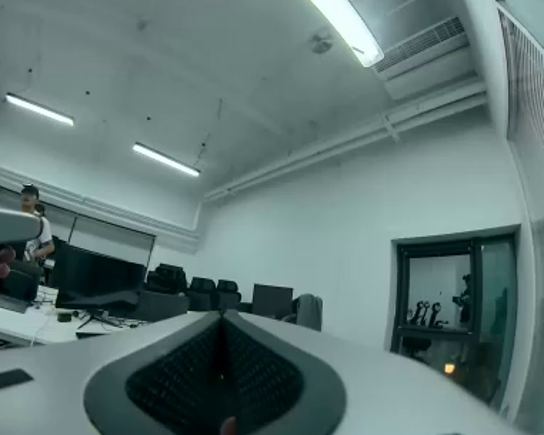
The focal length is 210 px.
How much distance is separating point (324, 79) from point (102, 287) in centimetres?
289.1

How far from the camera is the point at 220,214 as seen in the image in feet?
15.067

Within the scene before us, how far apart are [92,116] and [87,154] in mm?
852

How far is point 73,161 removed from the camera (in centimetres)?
294.5

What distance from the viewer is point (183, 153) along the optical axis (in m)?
3.837

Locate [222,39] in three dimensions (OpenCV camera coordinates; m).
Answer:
(-0.442, -1.844, 1.782)

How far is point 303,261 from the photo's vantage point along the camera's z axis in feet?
9.187

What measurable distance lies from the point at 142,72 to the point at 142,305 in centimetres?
271.7

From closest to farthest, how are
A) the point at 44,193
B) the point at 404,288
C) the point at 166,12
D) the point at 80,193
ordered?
the point at 166,12 → the point at 404,288 → the point at 44,193 → the point at 80,193

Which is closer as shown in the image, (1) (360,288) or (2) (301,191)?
(1) (360,288)

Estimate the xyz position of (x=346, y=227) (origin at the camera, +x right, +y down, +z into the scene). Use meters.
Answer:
(0.860, 0.117, 2.504)

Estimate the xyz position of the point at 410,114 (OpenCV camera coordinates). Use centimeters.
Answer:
(131.2, -91.8, 177.5)

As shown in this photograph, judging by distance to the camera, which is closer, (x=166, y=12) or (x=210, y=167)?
(x=166, y=12)

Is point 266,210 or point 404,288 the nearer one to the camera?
point 404,288

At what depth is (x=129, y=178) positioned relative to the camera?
372.3 centimetres

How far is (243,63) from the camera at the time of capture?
81.63 inches

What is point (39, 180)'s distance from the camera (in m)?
2.391

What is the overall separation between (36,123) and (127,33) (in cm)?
303.2

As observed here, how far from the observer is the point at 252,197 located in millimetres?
3931

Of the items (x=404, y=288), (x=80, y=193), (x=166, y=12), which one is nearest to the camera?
(x=166, y=12)

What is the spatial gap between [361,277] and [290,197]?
1536 mm

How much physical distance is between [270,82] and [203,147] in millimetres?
1867

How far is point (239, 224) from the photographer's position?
398.9 cm
